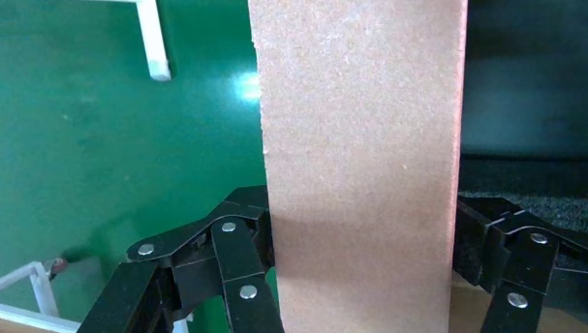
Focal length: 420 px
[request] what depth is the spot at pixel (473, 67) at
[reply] 15.9 inches
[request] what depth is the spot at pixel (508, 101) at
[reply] 15.7 inches
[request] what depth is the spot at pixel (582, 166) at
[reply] 14.6 inches
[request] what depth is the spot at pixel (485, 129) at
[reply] 16.5 inches
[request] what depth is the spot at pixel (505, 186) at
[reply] 14.2 inches
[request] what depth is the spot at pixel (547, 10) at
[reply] 14.1 inches
